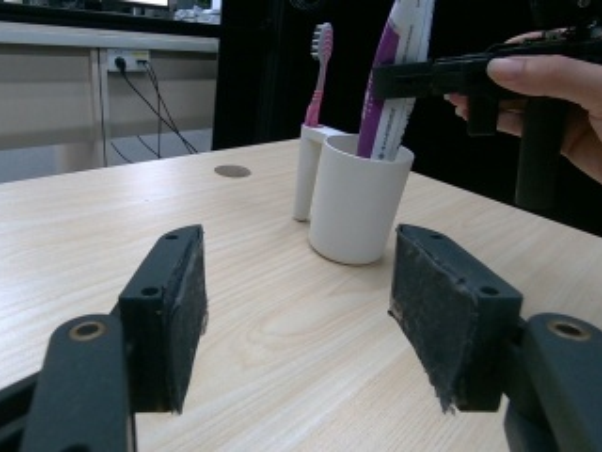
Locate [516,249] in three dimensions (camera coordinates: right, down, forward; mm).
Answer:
(221, 24, 440)

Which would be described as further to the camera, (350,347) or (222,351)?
(350,347)

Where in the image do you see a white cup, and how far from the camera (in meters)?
[358,198], 0.326 meters

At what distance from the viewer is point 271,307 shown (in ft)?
0.948

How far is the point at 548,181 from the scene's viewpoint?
296 mm

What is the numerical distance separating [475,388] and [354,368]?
0.593ft

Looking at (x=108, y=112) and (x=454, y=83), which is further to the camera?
(x=108, y=112)

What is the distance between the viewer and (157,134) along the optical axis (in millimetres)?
1655

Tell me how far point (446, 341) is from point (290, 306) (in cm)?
21.8

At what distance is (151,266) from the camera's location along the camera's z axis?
0.080 meters

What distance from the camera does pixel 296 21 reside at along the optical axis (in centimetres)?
128.3

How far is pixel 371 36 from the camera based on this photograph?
3.926 ft

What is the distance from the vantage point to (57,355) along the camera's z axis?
0.058 metres

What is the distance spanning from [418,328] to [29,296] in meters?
0.263

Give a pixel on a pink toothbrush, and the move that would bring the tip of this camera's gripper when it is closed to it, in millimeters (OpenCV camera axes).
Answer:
[315,110], offset (12, -114, 264)

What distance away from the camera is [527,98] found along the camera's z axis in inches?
11.12

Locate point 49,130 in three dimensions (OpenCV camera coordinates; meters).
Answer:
(-0.883, -0.334, 1.361)

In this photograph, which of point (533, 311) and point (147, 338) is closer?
point (147, 338)

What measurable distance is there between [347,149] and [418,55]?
0.103 metres
